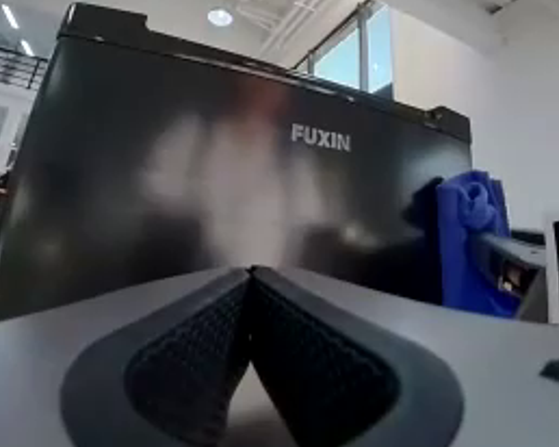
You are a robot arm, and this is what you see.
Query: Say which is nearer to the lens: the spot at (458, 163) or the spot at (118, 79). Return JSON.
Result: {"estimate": "spot at (118, 79)"}
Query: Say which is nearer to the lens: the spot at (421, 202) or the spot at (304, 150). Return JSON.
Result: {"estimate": "spot at (304, 150)"}
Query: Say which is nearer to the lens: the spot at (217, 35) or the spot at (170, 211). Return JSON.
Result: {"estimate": "spot at (170, 211)"}
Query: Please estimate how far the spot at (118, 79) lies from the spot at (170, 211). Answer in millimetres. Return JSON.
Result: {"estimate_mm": 96}
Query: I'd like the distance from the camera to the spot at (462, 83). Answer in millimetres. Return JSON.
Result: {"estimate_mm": 2530}
